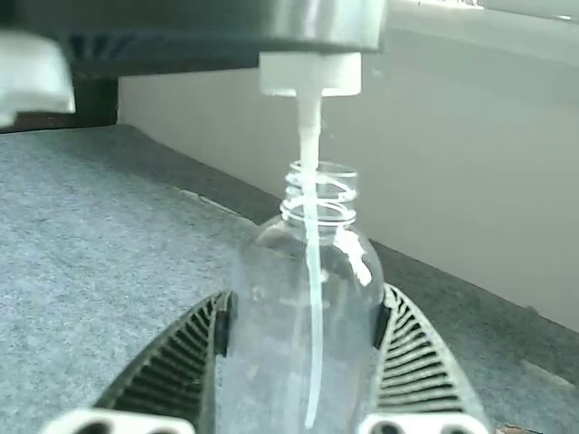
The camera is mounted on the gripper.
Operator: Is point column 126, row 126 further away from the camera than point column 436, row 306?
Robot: Yes.
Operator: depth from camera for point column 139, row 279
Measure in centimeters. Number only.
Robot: 35.6
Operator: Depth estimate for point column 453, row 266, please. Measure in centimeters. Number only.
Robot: 47.1
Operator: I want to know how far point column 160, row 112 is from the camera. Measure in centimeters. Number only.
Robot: 68.0
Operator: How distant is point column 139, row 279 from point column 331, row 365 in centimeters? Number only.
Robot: 29.1
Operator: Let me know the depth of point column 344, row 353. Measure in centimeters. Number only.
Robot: 10.7
